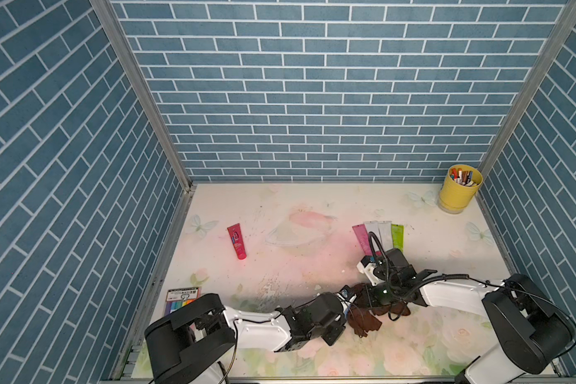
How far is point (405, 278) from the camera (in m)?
0.743
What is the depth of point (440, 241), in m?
1.064
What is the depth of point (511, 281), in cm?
51.6
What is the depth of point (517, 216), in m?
1.032
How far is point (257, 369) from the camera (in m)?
0.801
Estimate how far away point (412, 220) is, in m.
1.127
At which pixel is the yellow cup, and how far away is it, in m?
(461, 182), 1.096 m
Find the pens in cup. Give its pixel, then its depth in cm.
(465, 177), 109.4 cm
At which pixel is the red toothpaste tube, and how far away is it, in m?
(235, 232), 1.058 m
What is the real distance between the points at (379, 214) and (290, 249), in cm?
35.6
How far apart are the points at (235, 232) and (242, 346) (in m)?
0.580
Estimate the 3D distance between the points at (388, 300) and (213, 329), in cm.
46.2
